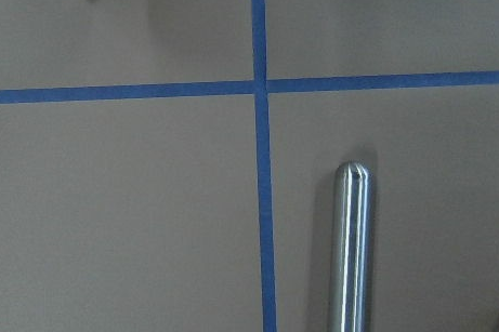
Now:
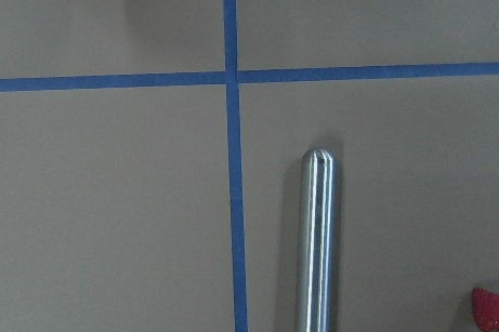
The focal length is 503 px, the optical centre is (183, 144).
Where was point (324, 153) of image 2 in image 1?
[358, 166]
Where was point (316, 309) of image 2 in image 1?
[350, 330]
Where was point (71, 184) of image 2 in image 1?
[93, 200]
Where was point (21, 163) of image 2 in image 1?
[39, 178]
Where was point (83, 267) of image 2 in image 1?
[106, 286]
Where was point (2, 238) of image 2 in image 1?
[21, 256]
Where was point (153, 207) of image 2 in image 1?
[178, 223]
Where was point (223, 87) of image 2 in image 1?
[251, 96]
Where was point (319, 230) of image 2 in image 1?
[354, 248]
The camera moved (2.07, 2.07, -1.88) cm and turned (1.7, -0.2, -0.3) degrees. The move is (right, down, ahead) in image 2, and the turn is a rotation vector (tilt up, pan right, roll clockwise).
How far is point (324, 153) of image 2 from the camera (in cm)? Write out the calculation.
Same point in image 1: (358, 166)
Lens distortion: small
Without the rotation = (358, 166) rotated by (-1.7, 0.2, 0.3) degrees = (360, 182)
Disparity in x = 360 - 324 = 36 px
Pixels from centre = 360 - 183 = 177 px
Depth = (focal length * move right - pixels from centre * move ahead) / disparity = (503 * 2.07 - 177 * (-1.88)) / 36 = (1041.21 - (-332.76)) / 36 = 1373.97 / 36 = 38.2 cm
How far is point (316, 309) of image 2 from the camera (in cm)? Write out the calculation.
Same point in image 1: (350, 330)
Lens distortion: small
Without the rotation = (350, 330) rotated by (-1.7, 0.2, 0.3) degrees = (353, 348)
Disparity in y = 348 - 309 = 39 px
Pixels from centre = 348 - 144 = 204 px
Depth = (focal length * move down - pixels from centre * move ahead) / disparity = (503 * 2.07 - 204 * (-1.88)) / 39 = (1041.21 - (-383.52)) / 39 = 1424.73 / 39 = 36.5 cm
